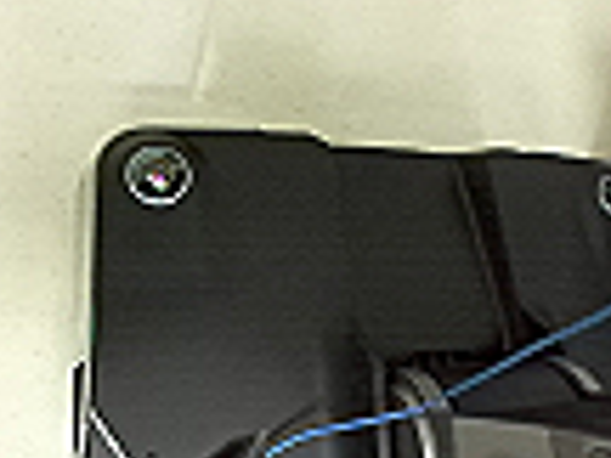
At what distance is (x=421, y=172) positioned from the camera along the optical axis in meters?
0.600

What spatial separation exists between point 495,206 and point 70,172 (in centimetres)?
55.6

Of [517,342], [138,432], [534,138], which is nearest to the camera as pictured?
[138,432]

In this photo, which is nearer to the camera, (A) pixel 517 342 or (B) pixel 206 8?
(A) pixel 517 342

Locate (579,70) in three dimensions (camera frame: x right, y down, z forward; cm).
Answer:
(58.1, -33.6, 106.2)

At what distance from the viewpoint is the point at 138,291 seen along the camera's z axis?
43.9cm

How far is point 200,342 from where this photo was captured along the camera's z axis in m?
0.437

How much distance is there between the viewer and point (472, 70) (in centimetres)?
97.5

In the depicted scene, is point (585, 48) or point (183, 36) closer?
point (183, 36)

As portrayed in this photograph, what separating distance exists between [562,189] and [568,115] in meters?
0.520

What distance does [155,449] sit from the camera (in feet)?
1.330

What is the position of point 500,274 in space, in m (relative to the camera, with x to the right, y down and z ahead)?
(0.214, 0.050, 0.552)

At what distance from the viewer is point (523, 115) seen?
3.261ft

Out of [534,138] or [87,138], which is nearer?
[87,138]

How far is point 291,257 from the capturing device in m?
0.474

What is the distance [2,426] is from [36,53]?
49.5 cm

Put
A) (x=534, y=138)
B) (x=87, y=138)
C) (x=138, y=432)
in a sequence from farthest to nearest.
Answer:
1. (x=534, y=138)
2. (x=87, y=138)
3. (x=138, y=432)

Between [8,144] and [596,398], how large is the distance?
741 millimetres

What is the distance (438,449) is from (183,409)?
0.202 meters

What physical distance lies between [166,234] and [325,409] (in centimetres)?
20.3

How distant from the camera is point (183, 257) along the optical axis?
45.4 centimetres

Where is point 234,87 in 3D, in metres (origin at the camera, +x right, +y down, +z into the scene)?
(-0.110, -0.223, 0.822)

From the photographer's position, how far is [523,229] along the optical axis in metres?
0.564
